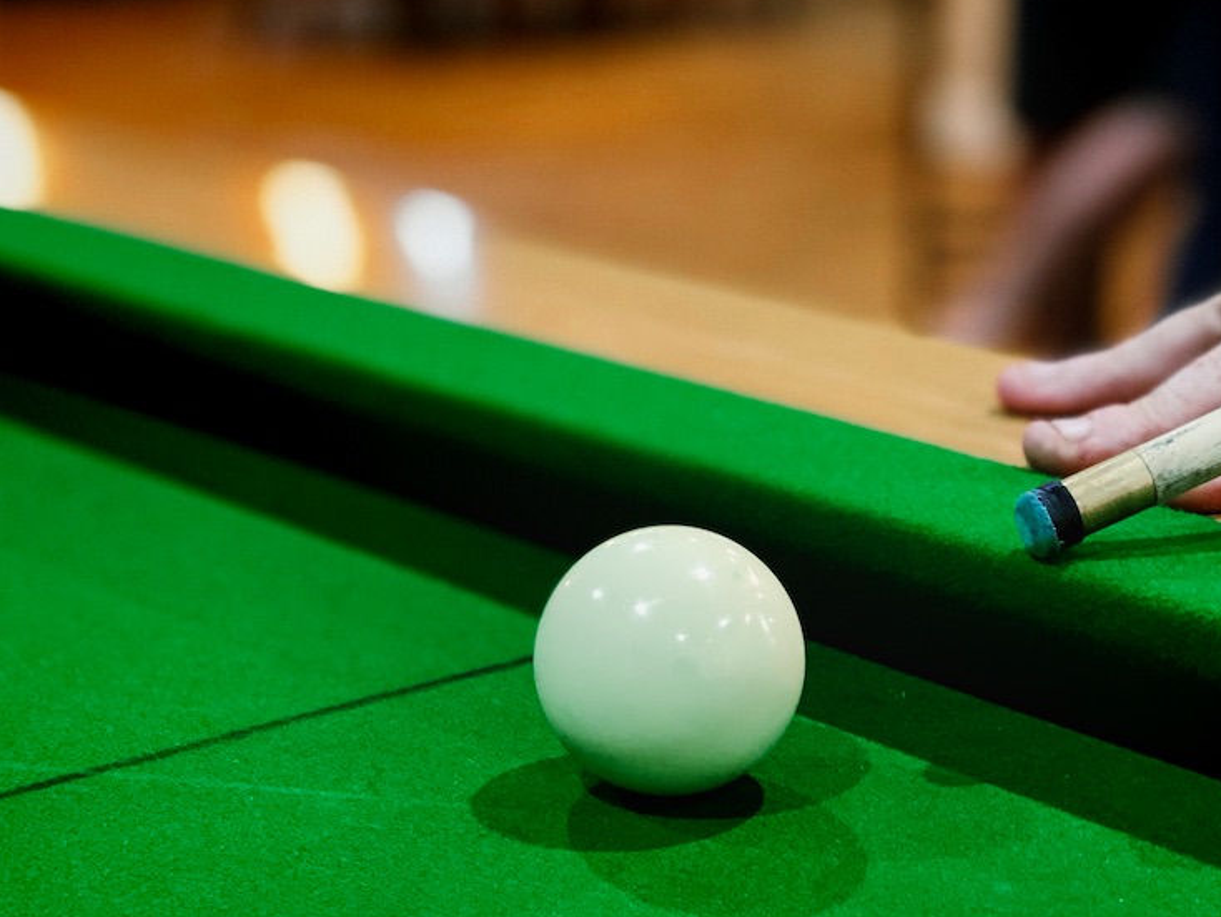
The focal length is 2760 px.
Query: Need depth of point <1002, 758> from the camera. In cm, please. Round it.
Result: Around 57 centimeters
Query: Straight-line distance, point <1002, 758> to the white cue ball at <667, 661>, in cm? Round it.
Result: Around 8 centimeters
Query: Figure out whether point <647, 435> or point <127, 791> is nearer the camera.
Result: Point <127, 791>
